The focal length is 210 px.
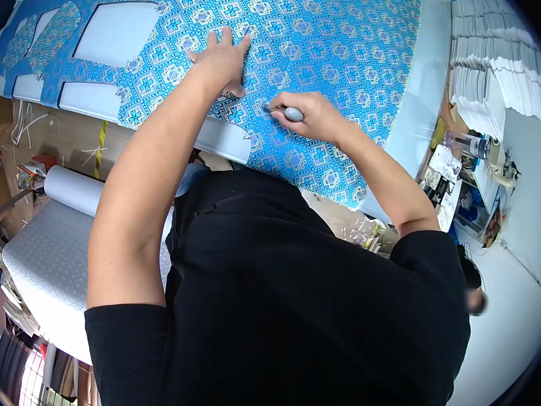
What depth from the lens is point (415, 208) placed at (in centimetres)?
31.7

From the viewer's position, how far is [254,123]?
1.336ft

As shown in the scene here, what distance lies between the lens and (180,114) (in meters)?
0.196

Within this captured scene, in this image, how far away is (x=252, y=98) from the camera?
1.255ft

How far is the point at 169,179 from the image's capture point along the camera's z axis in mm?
195

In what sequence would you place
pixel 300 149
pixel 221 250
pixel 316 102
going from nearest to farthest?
1. pixel 221 250
2. pixel 316 102
3. pixel 300 149

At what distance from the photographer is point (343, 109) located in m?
0.432

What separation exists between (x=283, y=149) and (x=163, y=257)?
317mm

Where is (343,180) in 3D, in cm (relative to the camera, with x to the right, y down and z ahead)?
(18.1, -5.5, 49.4)

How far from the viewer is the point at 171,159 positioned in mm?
192

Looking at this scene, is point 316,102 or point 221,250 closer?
point 221,250

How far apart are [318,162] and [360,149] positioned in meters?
0.146

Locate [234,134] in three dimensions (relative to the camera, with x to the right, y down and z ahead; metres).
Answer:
(-0.074, -0.144, 0.413)

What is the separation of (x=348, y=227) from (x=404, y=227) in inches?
57.77

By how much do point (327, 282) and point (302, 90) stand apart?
374 mm

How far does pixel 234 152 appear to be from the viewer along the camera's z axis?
427mm

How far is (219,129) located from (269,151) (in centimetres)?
11.6

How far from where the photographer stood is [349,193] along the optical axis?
0.511m

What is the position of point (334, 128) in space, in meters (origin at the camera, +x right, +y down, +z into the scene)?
(0.109, -0.124, 0.323)

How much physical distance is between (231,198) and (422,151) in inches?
25.67

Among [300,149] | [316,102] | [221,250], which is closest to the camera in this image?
[221,250]

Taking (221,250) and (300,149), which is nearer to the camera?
(221,250)
